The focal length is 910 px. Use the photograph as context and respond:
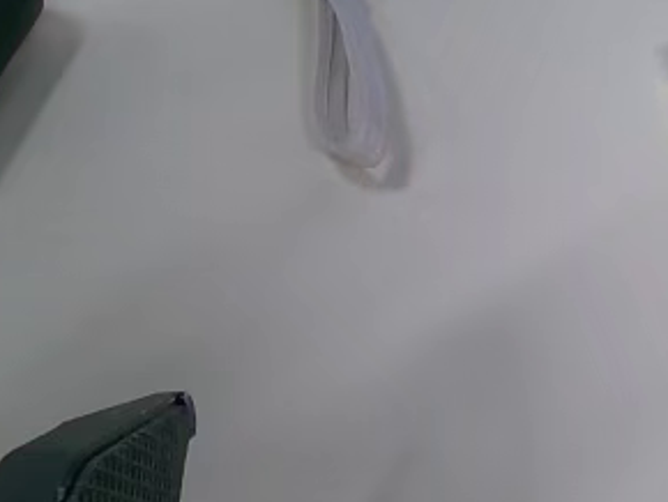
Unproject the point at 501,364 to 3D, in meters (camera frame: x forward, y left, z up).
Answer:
(0.155, -0.029, -0.020)

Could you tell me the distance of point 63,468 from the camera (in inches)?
2.86

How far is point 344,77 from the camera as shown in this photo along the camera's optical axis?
185mm

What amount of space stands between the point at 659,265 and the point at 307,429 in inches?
3.36

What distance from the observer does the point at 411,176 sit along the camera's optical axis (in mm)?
179

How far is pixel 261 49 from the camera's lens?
0.632 ft

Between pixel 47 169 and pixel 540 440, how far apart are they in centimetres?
9.7

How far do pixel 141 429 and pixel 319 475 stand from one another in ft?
0.18

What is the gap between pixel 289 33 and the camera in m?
0.20

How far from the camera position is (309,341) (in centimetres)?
15.0

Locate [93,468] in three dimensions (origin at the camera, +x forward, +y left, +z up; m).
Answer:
(0.074, 0.020, -0.018)

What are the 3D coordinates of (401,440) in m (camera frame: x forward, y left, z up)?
(0.142, -0.011, -0.030)

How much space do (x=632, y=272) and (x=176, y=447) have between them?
11.4 cm

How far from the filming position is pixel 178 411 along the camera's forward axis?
9.7cm

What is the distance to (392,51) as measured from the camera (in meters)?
0.19

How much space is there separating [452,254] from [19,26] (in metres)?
0.09

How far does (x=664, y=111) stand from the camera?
20.5cm
